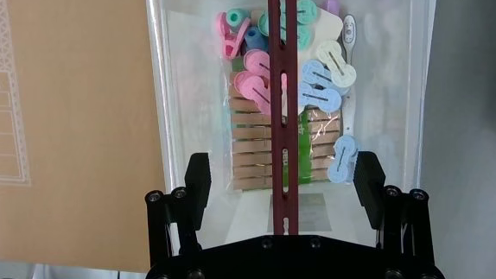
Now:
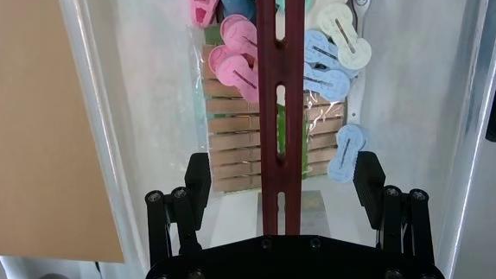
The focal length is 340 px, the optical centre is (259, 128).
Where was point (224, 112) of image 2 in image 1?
[244, 123]
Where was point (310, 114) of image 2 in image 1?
[313, 127]
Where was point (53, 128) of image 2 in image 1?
[103, 144]
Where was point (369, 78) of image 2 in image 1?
[359, 100]
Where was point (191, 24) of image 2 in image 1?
[222, 57]
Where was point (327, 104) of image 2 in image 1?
[326, 119]
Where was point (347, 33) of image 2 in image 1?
[338, 61]
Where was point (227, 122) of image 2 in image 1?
[247, 131]
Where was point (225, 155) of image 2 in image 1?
[243, 158]
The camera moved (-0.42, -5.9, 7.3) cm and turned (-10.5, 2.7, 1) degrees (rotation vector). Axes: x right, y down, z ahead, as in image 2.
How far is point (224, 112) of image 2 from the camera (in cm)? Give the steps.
In image 1: (244, 123)
Lens distortion: small
Corrected for the turn = (244, 123) rotated by (10.5, -2.7, -1) degrees = (227, 60)
Disparity in y = 60 - 112 = -52 px
Pixels from centre = 60 - 128 = -68 px
Depth = (focal length * move down - pixels from centre * move ahead) / disparity = (340 * (-5.9) - (-68) * 7.3) / (-52) = (-2006 - (-496.4)) / (-52) = -1509.6 / (-52) = 29.0 cm
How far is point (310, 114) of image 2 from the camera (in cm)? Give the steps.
In image 1: (313, 127)
Lens distortion: small
Corrected for the turn = (313, 127) rotated by (10.5, -2.7, -1) degrees = (297, 63)
Disparity in y = 63 - 114 = -51 px
Pixels from centre = 63 - 128 = -65 px
Depth = (focal length * move down - pixels from centre * move ahead) / disparity = (340 * (-5.9) - (-65) * 7.3) / (-51) = (-2006 - (-474.5)) / (-51) = -1531.5 / (-51) = 30.0 cm
